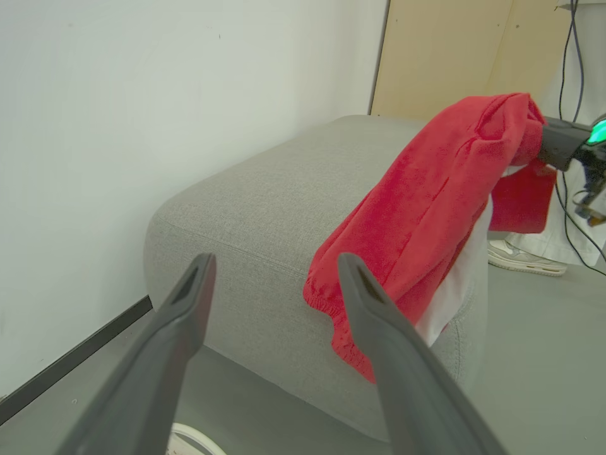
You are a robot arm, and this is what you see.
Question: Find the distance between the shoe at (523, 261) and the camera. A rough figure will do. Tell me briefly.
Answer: It's roughly 971 mm from the lens.

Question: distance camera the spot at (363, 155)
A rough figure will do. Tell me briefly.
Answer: The camera is 697 mm from the spot at (363, 155).

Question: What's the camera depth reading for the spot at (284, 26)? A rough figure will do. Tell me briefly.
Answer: The depth is 850 mm.

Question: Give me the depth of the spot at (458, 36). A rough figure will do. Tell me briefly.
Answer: About 1502 mm from the camera.

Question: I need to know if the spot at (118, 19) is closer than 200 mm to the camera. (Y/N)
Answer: N

